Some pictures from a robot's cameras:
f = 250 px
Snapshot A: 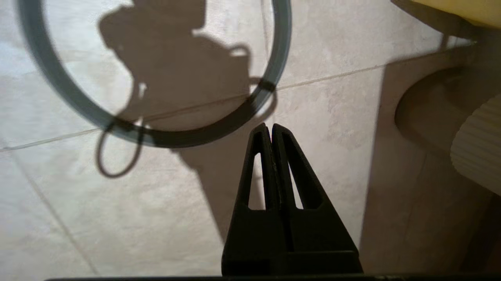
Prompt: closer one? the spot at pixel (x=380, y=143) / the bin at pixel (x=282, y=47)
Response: That's the bin at pixel (x=282, y=47).

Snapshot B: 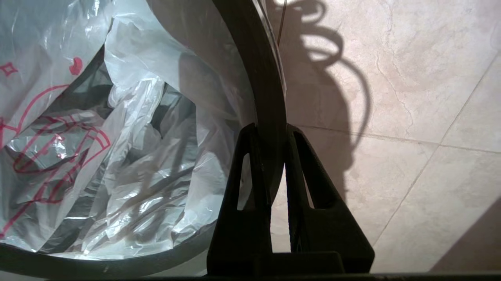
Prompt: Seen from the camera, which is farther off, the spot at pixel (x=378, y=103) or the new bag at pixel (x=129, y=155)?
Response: Probably the spot at pixel (x=378, y=103).

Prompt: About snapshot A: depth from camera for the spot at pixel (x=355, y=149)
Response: About 0.406 meters.

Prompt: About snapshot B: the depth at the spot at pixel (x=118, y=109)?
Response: The spot at pixel (x=118, y=109) sits about 0.228 meters away.

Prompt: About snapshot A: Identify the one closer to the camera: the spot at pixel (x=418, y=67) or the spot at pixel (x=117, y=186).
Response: The spot at pixel (x=117, y=186) sits closer.

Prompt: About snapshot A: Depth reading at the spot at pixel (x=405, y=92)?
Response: The depth is 0.382 meters.

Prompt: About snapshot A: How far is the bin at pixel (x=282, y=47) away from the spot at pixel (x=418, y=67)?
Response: Somewhere around 0.220 meters.

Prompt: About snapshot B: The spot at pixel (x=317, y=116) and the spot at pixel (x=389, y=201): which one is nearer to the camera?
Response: That would be the spot at pixel (x=317, y=116).

